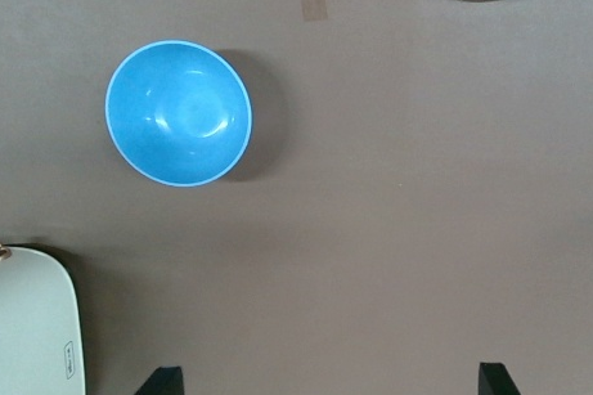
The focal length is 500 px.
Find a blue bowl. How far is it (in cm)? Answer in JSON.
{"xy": [176, 106], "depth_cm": 50.4}
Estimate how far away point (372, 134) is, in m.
0.518
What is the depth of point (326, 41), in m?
0.497
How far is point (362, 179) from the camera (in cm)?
52.9
